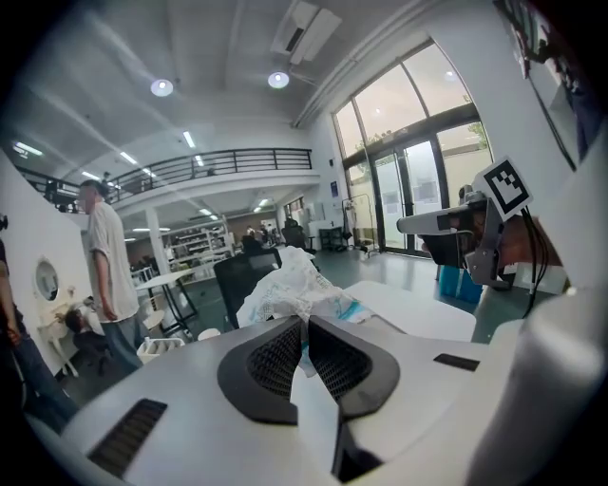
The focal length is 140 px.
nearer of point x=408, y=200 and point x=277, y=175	point x=408, y=200
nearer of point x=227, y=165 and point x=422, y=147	point x=422, y=147
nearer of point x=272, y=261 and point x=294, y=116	point x=272, y=261
